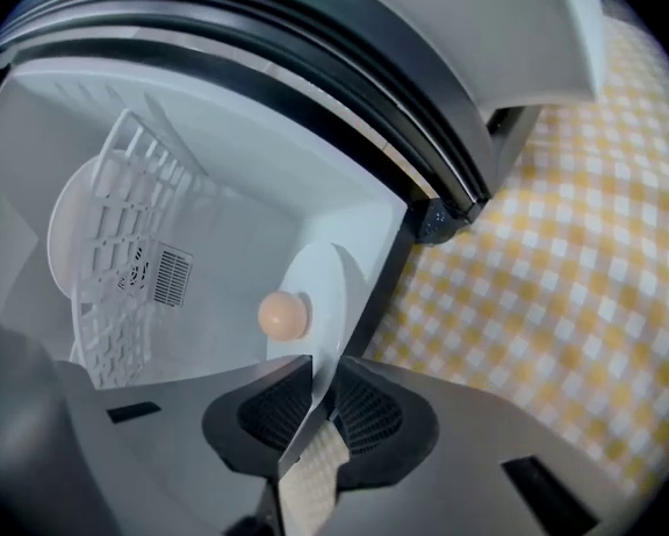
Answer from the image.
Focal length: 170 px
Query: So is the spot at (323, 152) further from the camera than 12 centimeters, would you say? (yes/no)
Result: No.
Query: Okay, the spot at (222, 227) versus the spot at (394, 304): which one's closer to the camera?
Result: spot at (394, 304)
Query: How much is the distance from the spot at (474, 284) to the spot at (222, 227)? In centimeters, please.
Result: 30.9
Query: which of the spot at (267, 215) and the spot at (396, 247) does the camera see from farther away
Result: spot at (267, 215)
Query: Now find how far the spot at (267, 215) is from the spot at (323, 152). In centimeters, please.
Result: 19.9
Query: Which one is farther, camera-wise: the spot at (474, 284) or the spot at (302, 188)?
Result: spot at (302, 188)
